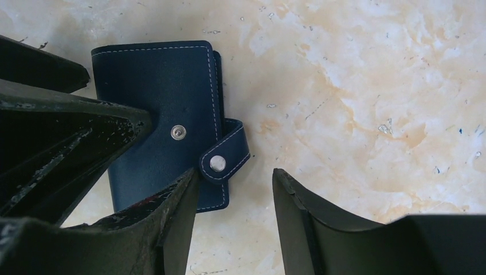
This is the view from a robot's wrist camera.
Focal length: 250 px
| lens-to-card holder at <159, 77> distance (centimetres) | 14.1 |
| fingertip-to-card holder at <159, 77> lateral offset (centimetres; positive means right) | -4.3 |
| the silver snap at <216, 161> depth from viewpoint (centimetres) | 14.3 |
| left or right from the fingertips to the silver snap at <216, 161> | left |
